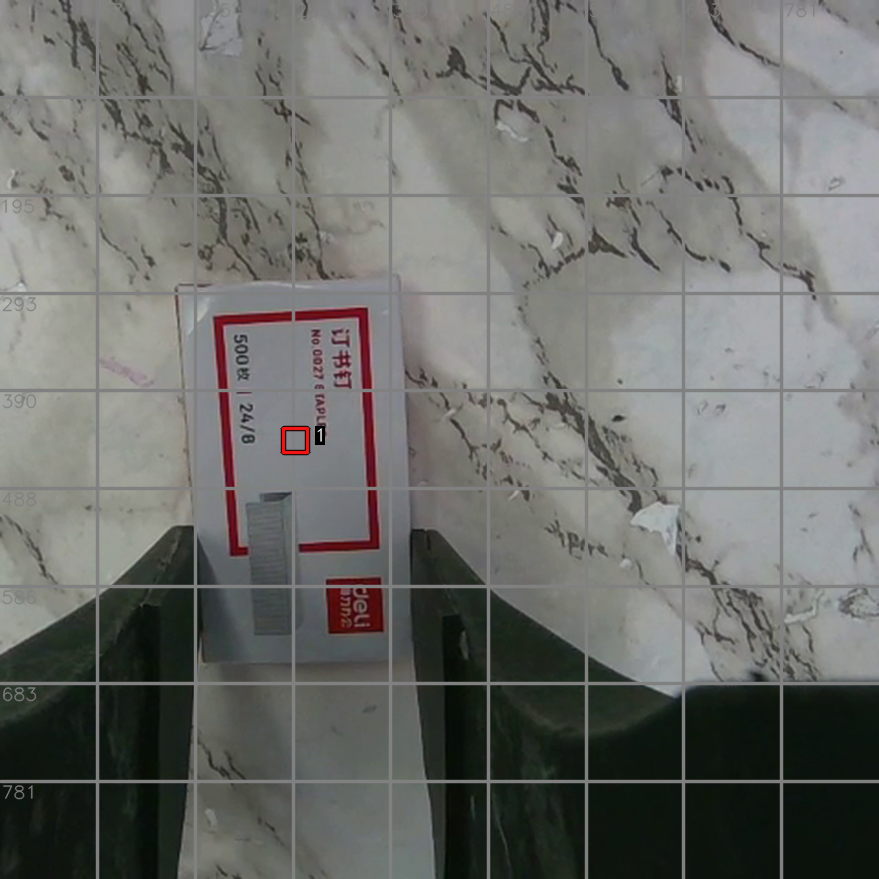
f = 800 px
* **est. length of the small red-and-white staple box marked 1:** 71 millimeters
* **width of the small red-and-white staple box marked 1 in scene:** 40 millimeters
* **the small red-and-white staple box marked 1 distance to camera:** 146 millimeters
